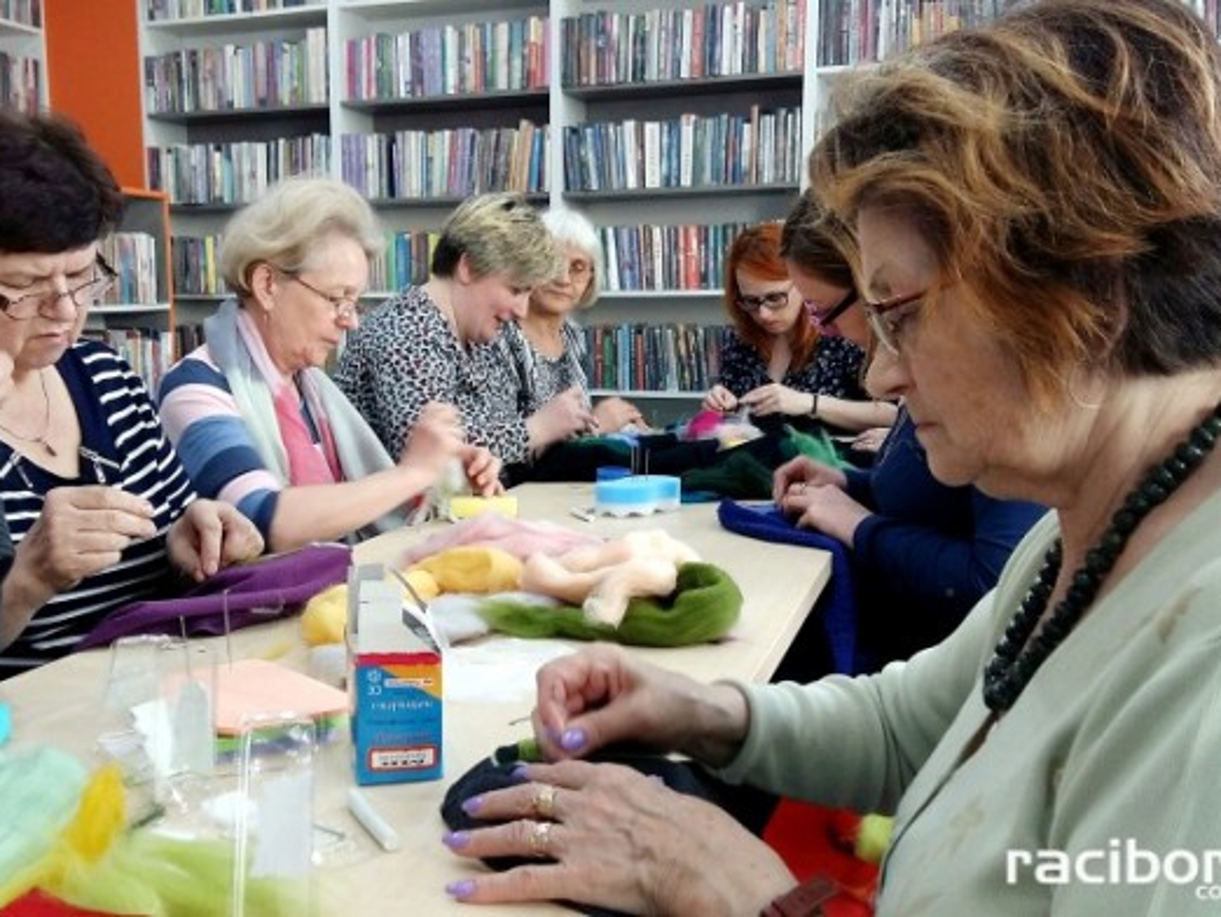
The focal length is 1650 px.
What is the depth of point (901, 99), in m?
0.993
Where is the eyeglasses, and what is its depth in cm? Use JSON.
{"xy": [47, 295], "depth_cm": 166.2}
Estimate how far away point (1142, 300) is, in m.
0.938
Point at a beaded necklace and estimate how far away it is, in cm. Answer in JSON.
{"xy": [1100, 557], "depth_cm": 99.2}
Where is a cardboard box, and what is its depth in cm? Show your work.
Location: (391, 684)
Endpoints: (373, 564), (408, 782)
Size in the image = sqrt((408 - 373)^2 + (782 - 564)^2) = 221 px
Physical size ≈ 15.8 cm
Distance from the camera = focal length * physical size / size in the image = 1650 * 15.8 / 221 = 118.0 cm
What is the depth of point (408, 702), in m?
1.182
